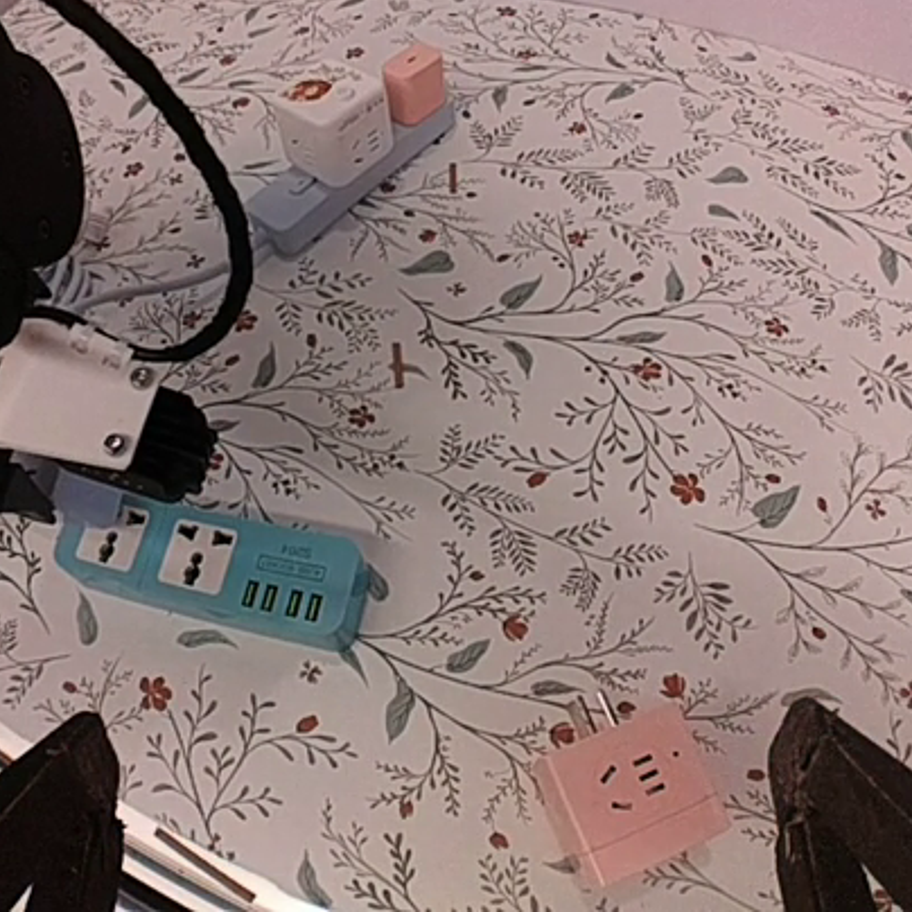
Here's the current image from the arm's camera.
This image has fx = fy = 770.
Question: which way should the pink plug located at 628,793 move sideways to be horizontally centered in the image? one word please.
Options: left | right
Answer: left

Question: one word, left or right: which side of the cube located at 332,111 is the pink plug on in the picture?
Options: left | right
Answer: right

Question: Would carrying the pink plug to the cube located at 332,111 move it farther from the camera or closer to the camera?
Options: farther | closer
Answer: farther

